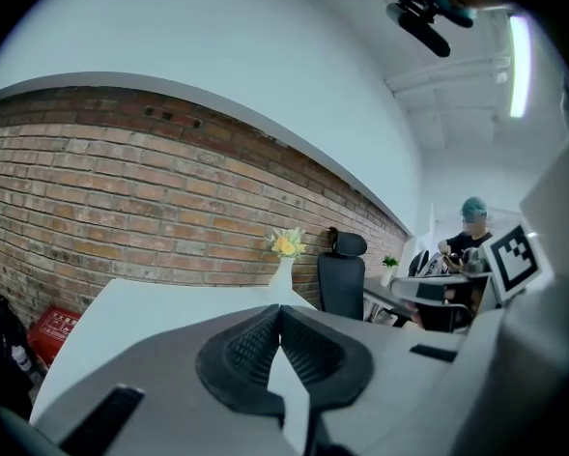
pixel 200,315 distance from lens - 36.5 cm
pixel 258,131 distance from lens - 56.7 cm
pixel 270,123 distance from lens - 47.2 cm
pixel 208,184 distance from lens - 49.6 cm
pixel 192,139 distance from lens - 43.6 cm
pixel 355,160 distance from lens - 75.6 cm
